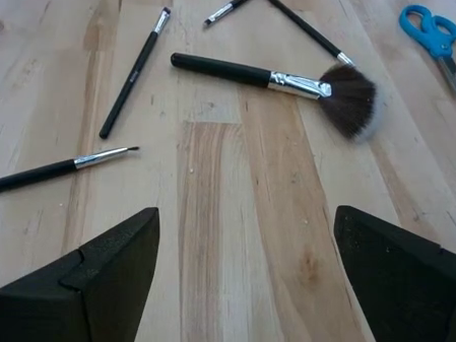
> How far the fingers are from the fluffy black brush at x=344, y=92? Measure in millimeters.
~157 mm
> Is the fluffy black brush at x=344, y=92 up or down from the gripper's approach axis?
up
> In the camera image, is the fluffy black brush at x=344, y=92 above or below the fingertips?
above
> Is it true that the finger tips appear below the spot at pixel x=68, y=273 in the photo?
no
